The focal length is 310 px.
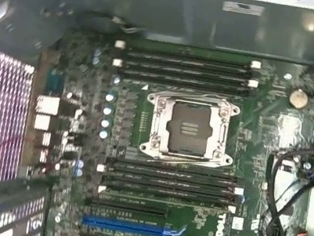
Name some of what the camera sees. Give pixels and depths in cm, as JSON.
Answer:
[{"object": "motherboard", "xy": [261, 122], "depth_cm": 33.1}]

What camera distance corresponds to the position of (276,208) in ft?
1.03

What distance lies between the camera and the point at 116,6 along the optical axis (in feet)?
0.91

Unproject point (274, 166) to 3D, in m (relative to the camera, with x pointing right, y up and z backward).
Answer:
(0.127, -0.052, -0.320)

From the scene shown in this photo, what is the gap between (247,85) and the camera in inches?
12.84

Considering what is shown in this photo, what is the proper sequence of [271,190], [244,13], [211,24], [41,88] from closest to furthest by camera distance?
[244,13]
[211,24]
[271,190]
[41,88]

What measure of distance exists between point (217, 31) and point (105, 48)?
13.2 centimetres

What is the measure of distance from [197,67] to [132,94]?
0.08 meters

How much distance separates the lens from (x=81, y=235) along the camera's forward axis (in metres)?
0.34

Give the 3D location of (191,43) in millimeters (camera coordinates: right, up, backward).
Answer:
(39, 82, -342)

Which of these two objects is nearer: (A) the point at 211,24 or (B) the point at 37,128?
(A) the point at 211,24

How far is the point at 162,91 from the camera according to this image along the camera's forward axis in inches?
13.63

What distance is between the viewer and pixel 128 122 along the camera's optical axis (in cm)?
34.5

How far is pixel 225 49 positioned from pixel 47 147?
8.65 inches

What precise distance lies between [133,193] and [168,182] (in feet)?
0.13

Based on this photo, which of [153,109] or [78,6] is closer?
[78,6]

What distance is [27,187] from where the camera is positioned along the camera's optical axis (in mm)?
330

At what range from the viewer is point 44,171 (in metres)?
0.35
